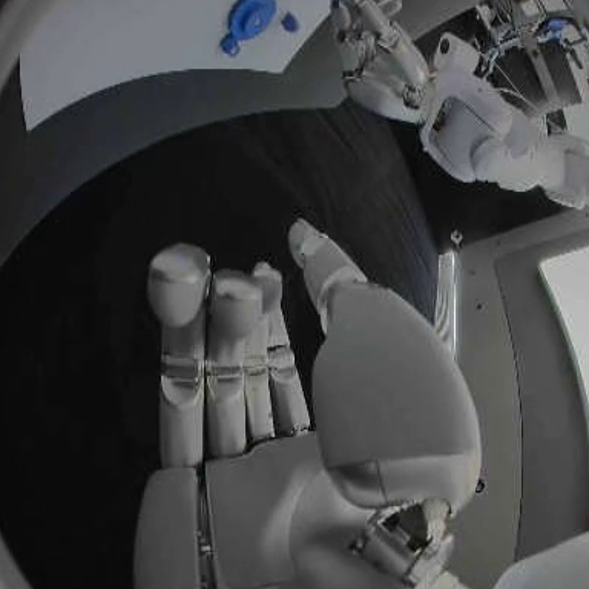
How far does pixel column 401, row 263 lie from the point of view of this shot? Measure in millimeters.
About 1514 mm.
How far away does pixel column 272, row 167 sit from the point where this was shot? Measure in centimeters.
79.1 cm from the camera.
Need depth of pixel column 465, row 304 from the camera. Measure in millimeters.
It's roughly 1612 mm from the lens.
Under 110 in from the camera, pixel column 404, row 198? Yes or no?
Yes.
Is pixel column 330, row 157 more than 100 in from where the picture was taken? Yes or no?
No.
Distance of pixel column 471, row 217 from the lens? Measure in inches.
76.1 in.
